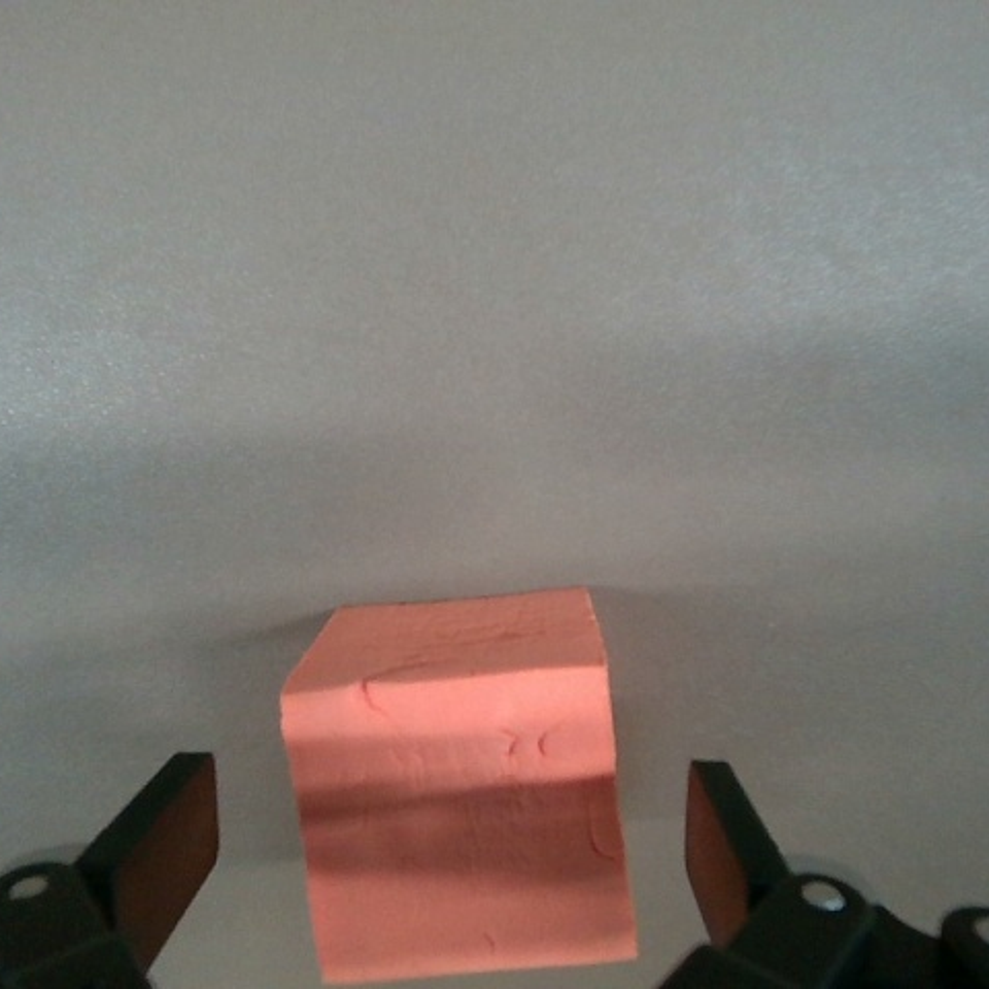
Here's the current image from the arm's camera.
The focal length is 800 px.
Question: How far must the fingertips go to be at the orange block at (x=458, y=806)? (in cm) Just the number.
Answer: 2.5

